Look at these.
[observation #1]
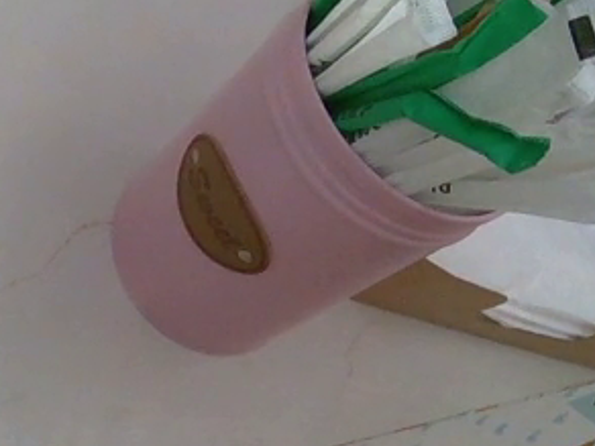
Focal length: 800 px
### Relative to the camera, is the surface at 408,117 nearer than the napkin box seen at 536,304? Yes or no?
Yes.

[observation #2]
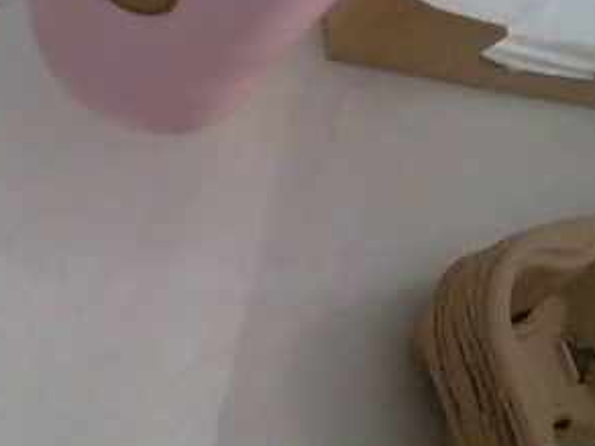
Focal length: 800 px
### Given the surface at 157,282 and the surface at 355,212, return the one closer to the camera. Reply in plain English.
It's the surface at 157,282.

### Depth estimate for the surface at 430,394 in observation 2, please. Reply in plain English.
Estimated at 357 mm.

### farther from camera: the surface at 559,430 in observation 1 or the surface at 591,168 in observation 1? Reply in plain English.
The surface at 591,168 in observation 1 is farther.

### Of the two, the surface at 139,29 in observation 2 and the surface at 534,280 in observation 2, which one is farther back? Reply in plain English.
That's the surface at 534,280 in observation 2.

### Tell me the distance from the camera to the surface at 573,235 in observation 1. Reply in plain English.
515 mm, roughly.

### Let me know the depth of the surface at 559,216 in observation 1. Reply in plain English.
I'd say 235 mm.

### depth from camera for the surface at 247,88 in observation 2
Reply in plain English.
Roughly 325 mm from the viewpoint.

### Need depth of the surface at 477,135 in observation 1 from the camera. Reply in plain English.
It's about 218 mm away.

